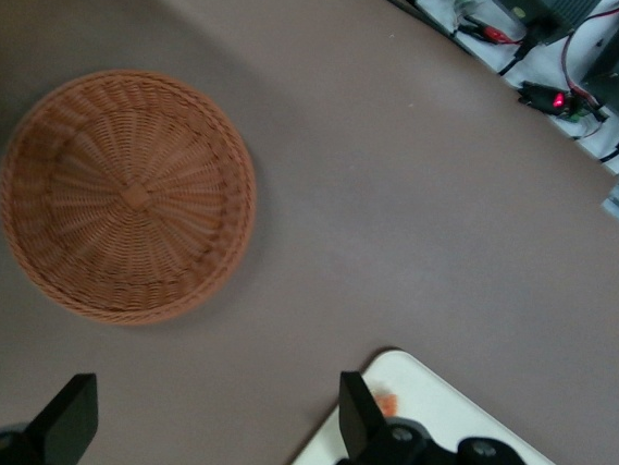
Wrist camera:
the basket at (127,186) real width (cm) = 29.1
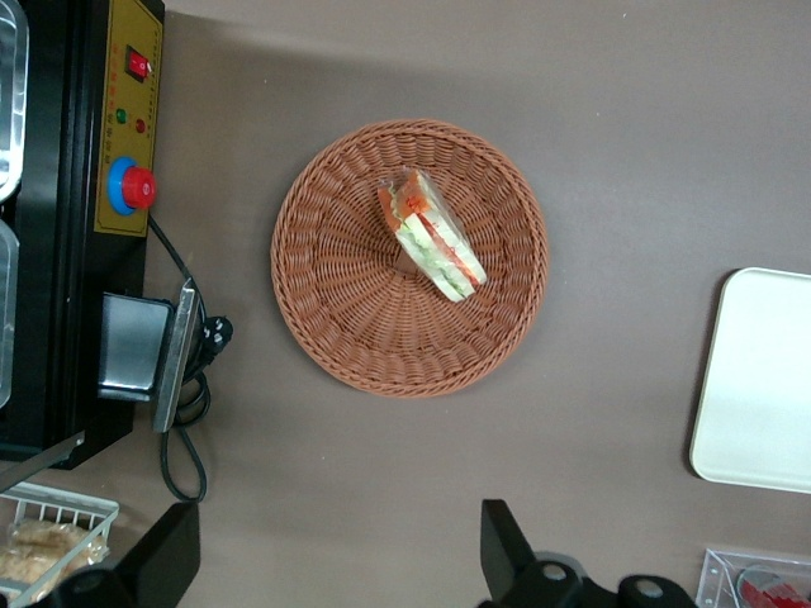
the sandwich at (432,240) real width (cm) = 5.4
